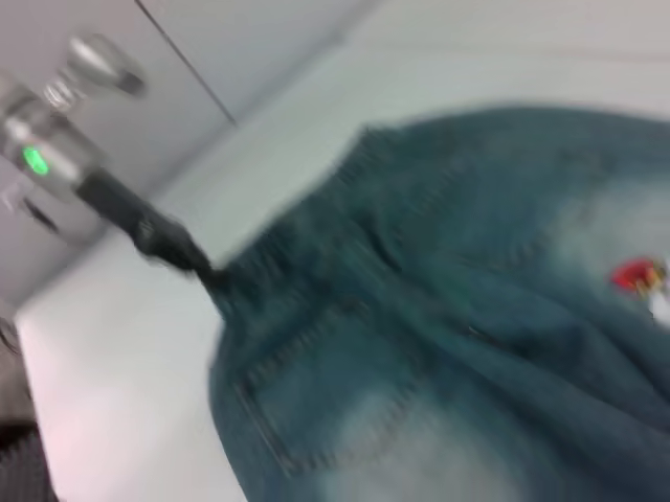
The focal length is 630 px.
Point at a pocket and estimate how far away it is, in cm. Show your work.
Position in the image: (329, 397)
Opposite edges: (268, 447), (408, 339)
Size in pixels = √((408 − 268)² + (447 − 339)²) = 177 px
Real size ≈ 12.5 cm
Depth = focal length × real size ÷ size in pixels = 630 × 12.5 ÷ 177 = 44.5 cm
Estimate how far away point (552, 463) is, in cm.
33.0
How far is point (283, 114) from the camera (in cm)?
92.9
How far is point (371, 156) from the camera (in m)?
0.650
